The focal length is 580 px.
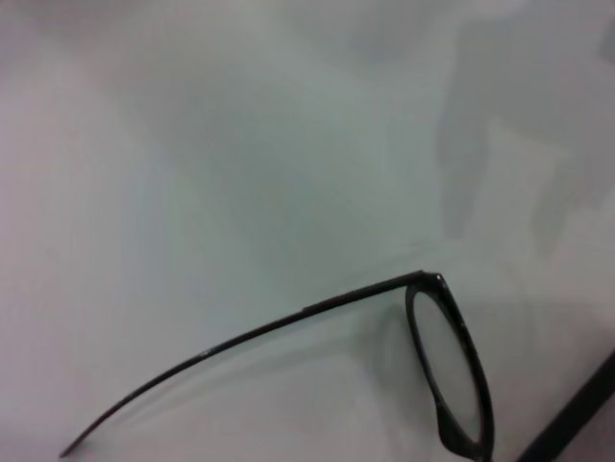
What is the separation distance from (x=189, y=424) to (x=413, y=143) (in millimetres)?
154

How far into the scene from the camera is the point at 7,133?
0.243 metres

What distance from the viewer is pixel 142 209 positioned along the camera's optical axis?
0.805ft

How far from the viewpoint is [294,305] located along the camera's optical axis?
9.89 inches

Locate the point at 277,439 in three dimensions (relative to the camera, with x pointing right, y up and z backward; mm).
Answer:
(-15, -87, -247)

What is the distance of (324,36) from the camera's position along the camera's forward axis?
259 mm

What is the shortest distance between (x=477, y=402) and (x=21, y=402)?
0.192 metres

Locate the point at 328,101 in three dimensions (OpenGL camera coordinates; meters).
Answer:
(0.006, 0.058, -0.257)

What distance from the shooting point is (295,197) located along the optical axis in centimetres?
25.4

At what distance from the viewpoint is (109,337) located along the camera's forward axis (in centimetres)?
24.5

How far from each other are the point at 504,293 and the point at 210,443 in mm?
143

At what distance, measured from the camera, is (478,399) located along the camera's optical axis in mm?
256

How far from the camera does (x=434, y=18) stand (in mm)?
266

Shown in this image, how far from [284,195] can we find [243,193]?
0.059 feet

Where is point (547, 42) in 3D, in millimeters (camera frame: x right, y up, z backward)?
(107, 87, -270)

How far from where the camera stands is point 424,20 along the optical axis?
0.265m

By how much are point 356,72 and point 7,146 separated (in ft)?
0.494

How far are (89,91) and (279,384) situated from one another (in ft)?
0.483
